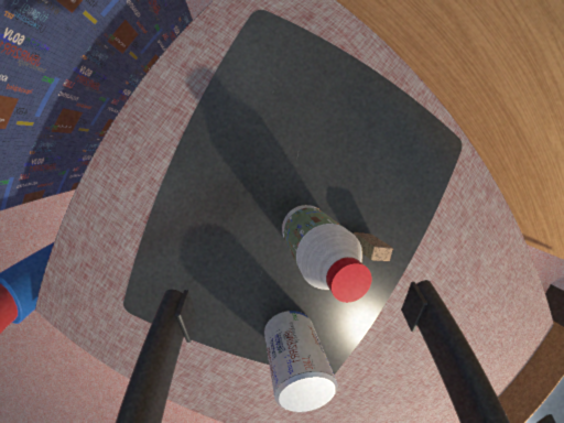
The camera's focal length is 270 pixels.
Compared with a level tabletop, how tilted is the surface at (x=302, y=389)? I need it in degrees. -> 0°
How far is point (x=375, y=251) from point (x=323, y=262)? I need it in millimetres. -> 106 millimetres
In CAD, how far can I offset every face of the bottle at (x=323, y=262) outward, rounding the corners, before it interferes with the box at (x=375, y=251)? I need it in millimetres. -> 36 millimetres
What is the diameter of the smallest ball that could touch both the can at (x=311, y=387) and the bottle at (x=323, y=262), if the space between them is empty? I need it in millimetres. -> 84 millimetres
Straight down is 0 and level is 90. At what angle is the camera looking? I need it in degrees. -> 14°
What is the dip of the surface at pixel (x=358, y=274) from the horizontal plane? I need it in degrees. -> 0°
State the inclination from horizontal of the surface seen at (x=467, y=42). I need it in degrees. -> 90°
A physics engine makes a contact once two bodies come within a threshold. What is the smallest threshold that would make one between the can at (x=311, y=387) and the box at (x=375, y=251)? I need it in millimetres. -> 111 millimetres
